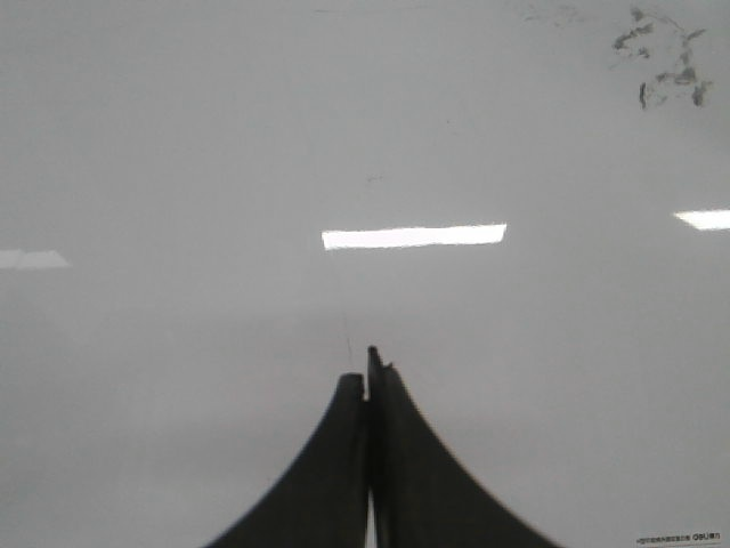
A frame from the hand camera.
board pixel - <172, 137>
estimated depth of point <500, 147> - 0.316 metres
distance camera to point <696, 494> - 0.293 metres
